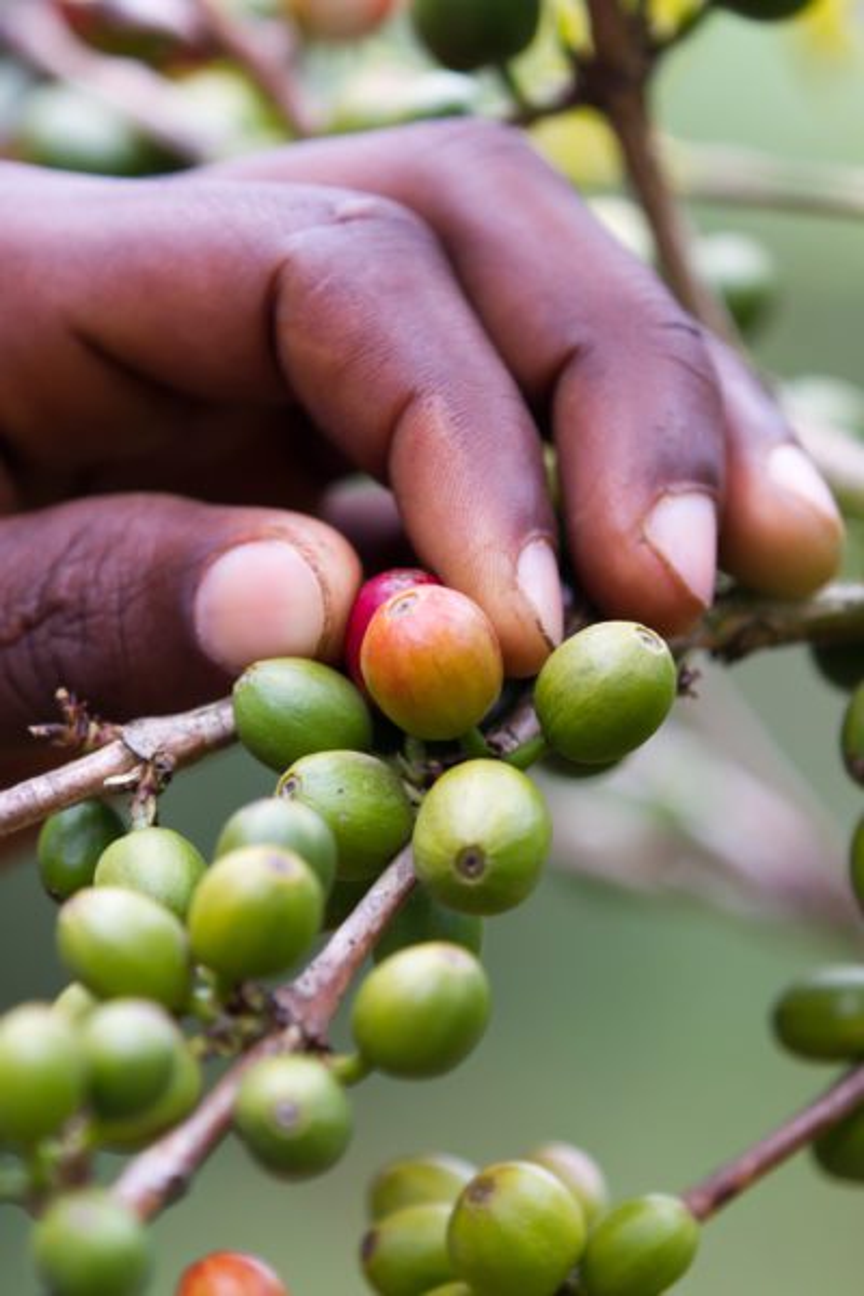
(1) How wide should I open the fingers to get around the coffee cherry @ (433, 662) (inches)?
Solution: 0.5in
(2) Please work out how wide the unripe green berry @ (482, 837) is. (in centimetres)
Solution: Somewhere near 1.5cm.
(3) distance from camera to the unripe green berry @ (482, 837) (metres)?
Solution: The depth is 0.258m.
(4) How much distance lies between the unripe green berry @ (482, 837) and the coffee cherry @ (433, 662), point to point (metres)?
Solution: The distance is about 0.022m.
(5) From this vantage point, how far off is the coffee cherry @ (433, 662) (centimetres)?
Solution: Estimated at 27.1cm.
